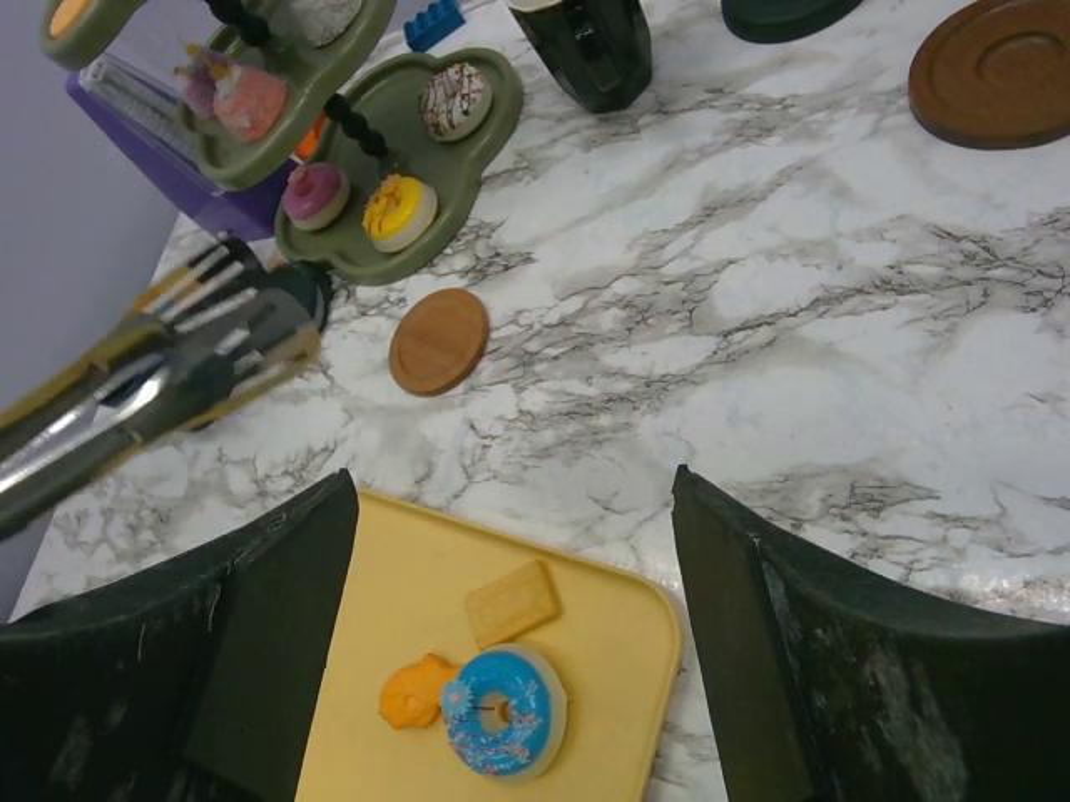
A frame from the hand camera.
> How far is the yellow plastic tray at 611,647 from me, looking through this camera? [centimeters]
35.8 centimeters
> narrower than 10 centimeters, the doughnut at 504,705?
yep
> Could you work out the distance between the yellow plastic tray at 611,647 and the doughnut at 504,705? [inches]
2.6 inches
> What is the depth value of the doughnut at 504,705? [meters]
0.348 meters
